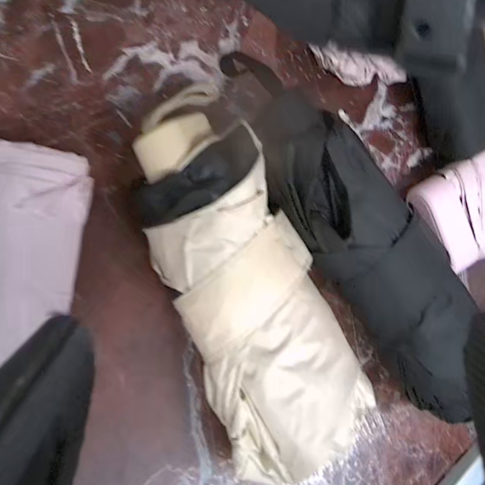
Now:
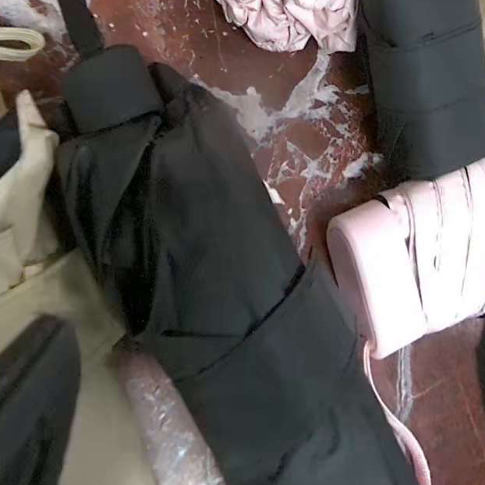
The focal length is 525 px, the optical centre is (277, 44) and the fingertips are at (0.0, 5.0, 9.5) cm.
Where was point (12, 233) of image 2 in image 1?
[262, 196]
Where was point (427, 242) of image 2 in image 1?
[473, 198]
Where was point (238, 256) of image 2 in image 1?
[379, 203]
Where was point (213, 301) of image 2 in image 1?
[370, 227]
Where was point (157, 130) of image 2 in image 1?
[326, 133]
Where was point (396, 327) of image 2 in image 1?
[461, 254]
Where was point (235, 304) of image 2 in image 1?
[382, 229]
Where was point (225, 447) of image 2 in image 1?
[384, 312]
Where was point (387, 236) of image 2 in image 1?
[448, 196]
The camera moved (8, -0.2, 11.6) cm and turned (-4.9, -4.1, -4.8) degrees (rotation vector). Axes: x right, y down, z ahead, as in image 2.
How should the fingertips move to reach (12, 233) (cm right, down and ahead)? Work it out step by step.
Same point in image 1: (262, 196)
Lens distortion: small
With the camera's turn undone = (262, 196) rotated by (4.9, 4.1, 4.8) degrees = (289, 148)
Shift in x = 289 − 12 = 277 px
Pixels from centre = 289 − 277 = 12 px
Depth = (focal length × move right − pixels from centre × move ahead) ÷ shift = (525 × 8 − 12 × 11.6) ÷ 277 = (4200 − 139.2) ÷ 277 = 4060.8 ÷ 277 = 14.7 cm
Right of the camera ≈ -7.4 cm
Down from the camera ≈ 5.0 cm
Offset = (right, down, depth) − fingertips = (-7.4, 5.0, 14.7) − (0.0, 5.0, 9.5) = (-7.4, 0.0, 5.2) cm
Would closing now pinch that exact spot? no
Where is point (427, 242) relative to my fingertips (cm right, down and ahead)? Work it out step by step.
Same point in image 1: (473, 198)
Lens distortion: small
With the camera's turn undone = (473, 198) rotated by (4.9, 4.1, 4.8) degrees = (500, 171)
Shift in x = 500 − 427 = 73 px
Pixels from centre = 500 − 277 = 223 px
Depth = (focal length × move right − pixels from centre × move ahead) ÷ shift = (525 × 8 − 223 × 11.6) ÷ 73 = (4200 − 2586.8) ÷ 73 = 1613.2 ÷ 73 = 22.1 cm
Right of the camera ≈ 6.3 cm
Down from the camera ≈ 7.8 cm
Offset = (right, down, depth) − fingertips = (6.3, 7.8, 22.1) − (0.0, 5.0, 9.5) = (6.3, 2.8, 12.6) cm
Would closing now pinch that exact spot? no
